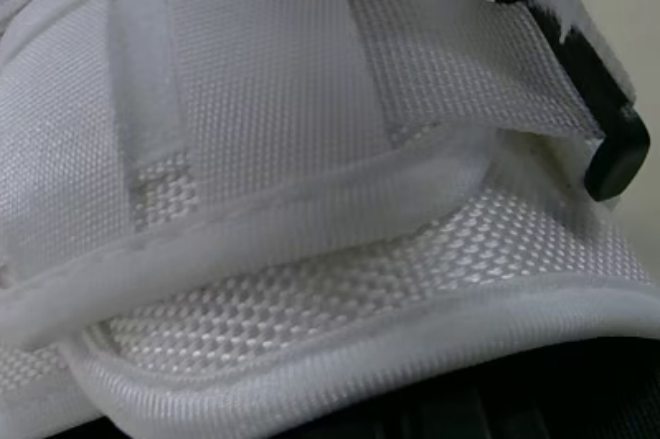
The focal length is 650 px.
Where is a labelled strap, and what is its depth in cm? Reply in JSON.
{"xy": [278, 84], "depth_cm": 6.4}
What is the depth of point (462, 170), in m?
0.063
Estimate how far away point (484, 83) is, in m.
0.069
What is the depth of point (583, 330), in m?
0.065
